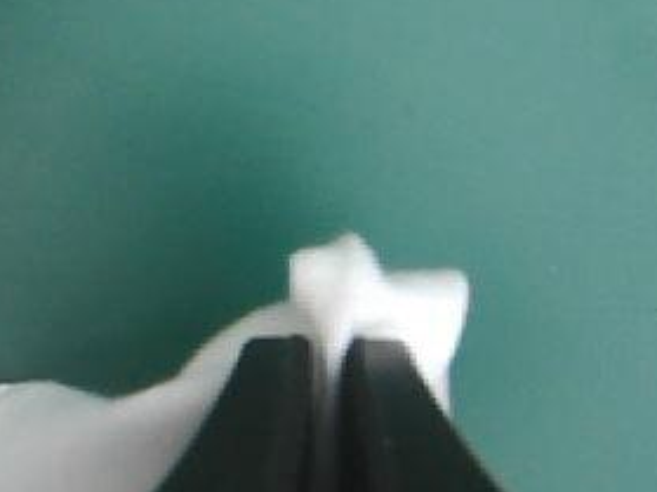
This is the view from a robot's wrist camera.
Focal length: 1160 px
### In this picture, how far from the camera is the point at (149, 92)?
0.192 m, roughly.

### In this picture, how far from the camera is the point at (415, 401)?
0.105 m, roughly.

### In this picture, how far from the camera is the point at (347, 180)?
0.195 m, roughly.

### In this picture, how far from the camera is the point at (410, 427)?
0.100 m, roughly.

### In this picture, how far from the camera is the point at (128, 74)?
0.192 m, roughly.

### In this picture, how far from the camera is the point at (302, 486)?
0.096 m, roughly.

